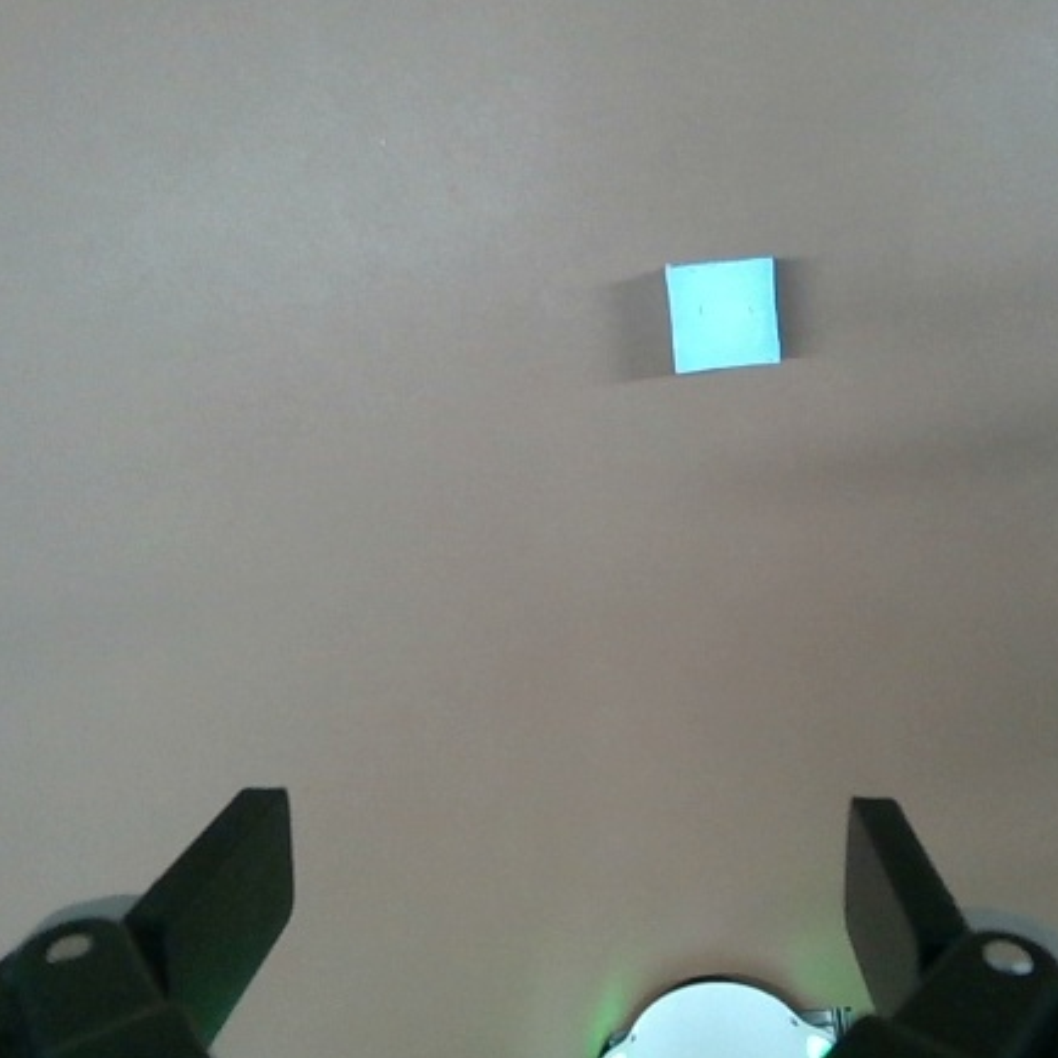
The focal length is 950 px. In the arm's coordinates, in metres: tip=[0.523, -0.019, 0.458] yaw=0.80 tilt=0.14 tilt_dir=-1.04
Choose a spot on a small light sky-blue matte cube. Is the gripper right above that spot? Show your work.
Small light sky-blue matte cube: pixel (722, 301)
Where the gripper would land: (639, 432)
Error right in the picture ≈ 0.050 m
Error up in the picture ≈ 0.085 m
Picture right, in the arm's axes = (cos(yaw), sin(yaw)) = (cos(0.80), sin(0.80)) = (0.697, 0.717)
Picture up, in the arm's axes = (-sin(yaw), cos(yaw)) = (-0.717, 0.697)
Move = error right · picture right + error up · picture up = 0.050 · (0.697, 0.717) + 0.085 · (-0.717, 0.697) = (-0.026, 0.095) m
New position = tip + move = (0.523, -0.019) + (-0.026, 0.095) = (0.497, 0.076) m
Length of the move = √((-0.026)² + 0.095²) = 0.098 m
Lined up (within 0.02 m)? 0.098 ≥ 0.02, so no
